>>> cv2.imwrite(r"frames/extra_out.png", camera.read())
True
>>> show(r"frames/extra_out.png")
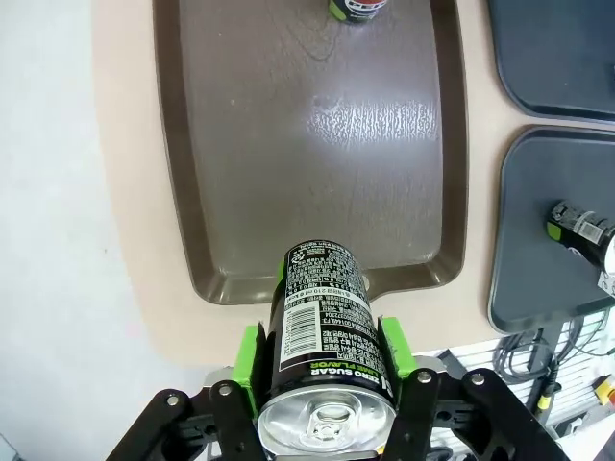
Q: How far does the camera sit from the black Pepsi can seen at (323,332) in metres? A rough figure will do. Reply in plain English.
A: It's about 0.13 m away.
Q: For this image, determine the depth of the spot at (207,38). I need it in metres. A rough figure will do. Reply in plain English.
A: I'd estimate 0.29 m.
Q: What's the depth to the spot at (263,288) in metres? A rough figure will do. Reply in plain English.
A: The camera is 0.37 m from the spot at (263,288).
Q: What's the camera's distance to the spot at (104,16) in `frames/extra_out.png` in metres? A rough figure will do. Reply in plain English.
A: Close to 0.27 m.
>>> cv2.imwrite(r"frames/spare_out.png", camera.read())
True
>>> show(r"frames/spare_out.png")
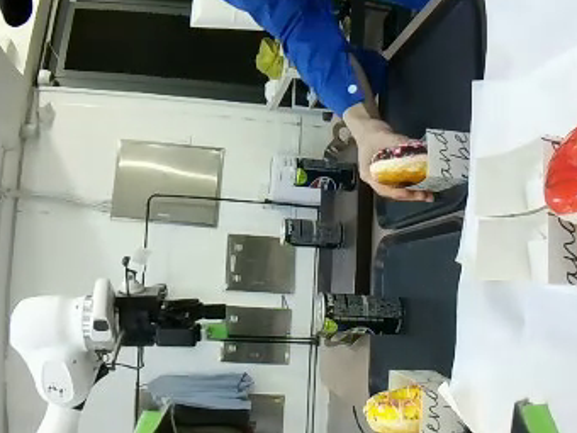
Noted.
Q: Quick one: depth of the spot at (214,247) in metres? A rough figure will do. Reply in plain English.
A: Around 4.73 m.
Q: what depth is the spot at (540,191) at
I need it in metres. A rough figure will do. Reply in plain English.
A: I'd estimate 0.44 m.
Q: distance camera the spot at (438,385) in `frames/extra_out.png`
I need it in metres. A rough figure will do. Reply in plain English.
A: The camera is 0.10 m from the spot at (438,385) in `frames/extra_out.png`.
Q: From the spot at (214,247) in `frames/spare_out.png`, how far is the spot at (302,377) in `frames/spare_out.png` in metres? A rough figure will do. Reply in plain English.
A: 1.21 m or so.
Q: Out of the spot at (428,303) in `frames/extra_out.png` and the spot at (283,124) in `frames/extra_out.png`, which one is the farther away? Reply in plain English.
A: The spot at (428,303) in `frames/extra_out.png` is deeper.
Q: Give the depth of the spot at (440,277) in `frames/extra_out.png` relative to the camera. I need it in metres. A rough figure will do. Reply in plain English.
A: I'd say 0.36 m.
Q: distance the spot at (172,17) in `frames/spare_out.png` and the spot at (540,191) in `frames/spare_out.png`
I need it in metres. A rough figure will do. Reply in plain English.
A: About 4.86 m, straight-line.
